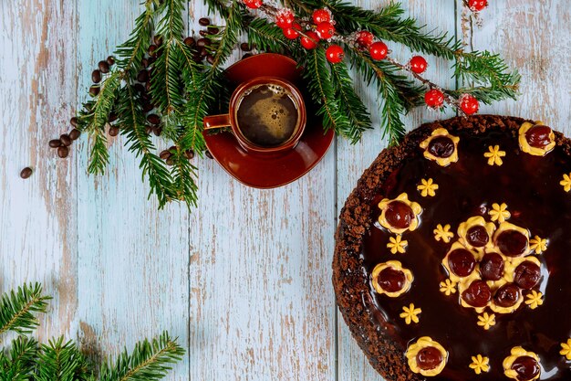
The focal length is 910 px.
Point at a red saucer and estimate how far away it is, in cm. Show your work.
Location: (275, 164)
Edge pixels: (269, 53), (271, 187)
Apparent size = √((271 - 269)² + (187 - 53)²) = 134 px
Actual size ≈ 14.2 cm
Depth = focal length × actual size / apparent size = 910 × 14.2 / 134 = 96.4 cm
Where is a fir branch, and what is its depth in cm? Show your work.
Location: (143, 146)
Edge pixels: (121, 89), (166, 202)
Apparent size = √((166 - 121)² + (202 - 89)²) = 122 px
Actual size ≈ 12.7 cm
Depth = focal length × actual size / apparent size = 910 × 12.7 / 122 = 94.7 cm
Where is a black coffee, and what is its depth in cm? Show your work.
Location: (267, 115)
Edge pixels: (256, 86), (278, 144)
Apparent size = √((278 - 256)² + (144 - 86)²) = 62 px
Actual size ≈ 6.6 cm
Depth = focal length × actual size / apparent size = 910 × 6.6 / 62 = 96.9 cm
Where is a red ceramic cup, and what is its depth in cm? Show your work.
Location: (234, 121)
Edge pixels: (203, 121), (305, 112)
Apparent size = √((305 - 203)² + (121 - 112)²) = 102 px
Actual size ≈ 10.4 cm
Depth = focal length × actual size / apparent size = 910 × 10.4 / 102 = 92.8 cm
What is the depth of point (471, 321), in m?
0.895
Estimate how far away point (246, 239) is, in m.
1.013
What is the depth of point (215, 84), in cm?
93.6
